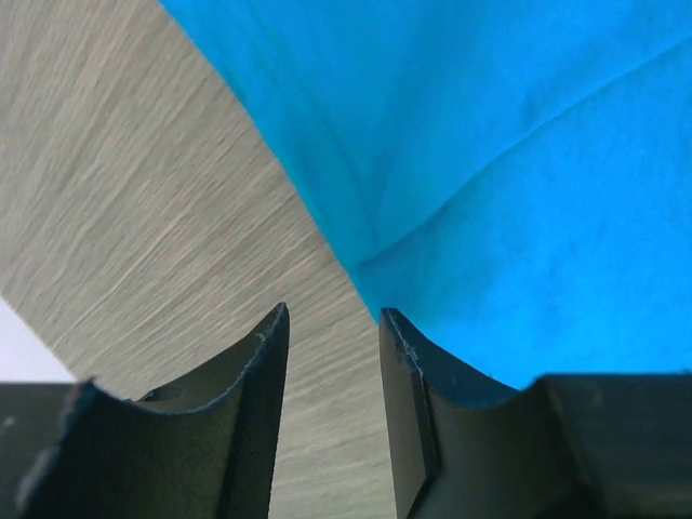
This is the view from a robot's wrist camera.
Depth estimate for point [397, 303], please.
About 16.3 cm.
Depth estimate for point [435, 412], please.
About 6.8 cm.
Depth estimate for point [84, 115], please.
About 18.2 cm.
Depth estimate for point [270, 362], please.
About 10.3 cm.
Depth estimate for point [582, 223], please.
About 12.8 cm.
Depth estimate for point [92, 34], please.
About 16.3 cm.
